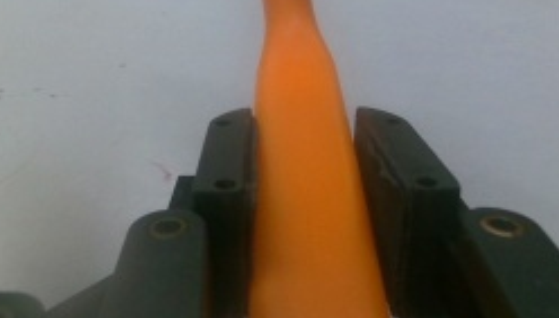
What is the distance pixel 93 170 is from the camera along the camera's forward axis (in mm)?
194

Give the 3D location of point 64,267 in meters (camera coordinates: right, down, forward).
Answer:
(-0.073, 0.036, 0.166)

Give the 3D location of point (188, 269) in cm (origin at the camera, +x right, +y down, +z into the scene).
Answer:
(-1.2, 1.4, 6.3)

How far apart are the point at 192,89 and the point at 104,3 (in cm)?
10.2

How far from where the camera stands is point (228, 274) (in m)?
0.081

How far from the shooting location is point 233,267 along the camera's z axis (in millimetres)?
80

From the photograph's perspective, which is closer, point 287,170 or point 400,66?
point 287,170

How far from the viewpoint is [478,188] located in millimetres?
187

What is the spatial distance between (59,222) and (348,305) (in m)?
0.137

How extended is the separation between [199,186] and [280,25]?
0.093 meters

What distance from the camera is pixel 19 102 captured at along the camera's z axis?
22.2 cm

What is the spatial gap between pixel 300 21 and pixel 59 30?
167mm

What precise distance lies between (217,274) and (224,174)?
1.6cm

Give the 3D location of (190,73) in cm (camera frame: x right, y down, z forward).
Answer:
(-4.3, -4.2, 23.5)

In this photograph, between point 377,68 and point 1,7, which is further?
point 1,7

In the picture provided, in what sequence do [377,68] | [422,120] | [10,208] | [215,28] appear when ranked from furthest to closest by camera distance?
[215,28] > [377,68] > [422,120] > [10,208]

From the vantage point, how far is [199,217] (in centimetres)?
7.4

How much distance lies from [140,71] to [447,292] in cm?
19.5

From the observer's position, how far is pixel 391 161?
0.085 metres

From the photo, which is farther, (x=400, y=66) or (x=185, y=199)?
(x=400, y=66)

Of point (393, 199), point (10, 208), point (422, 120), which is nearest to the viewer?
point (393, 199)

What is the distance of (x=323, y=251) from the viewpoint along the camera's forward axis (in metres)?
0.082

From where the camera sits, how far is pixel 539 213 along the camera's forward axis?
0.587 ft
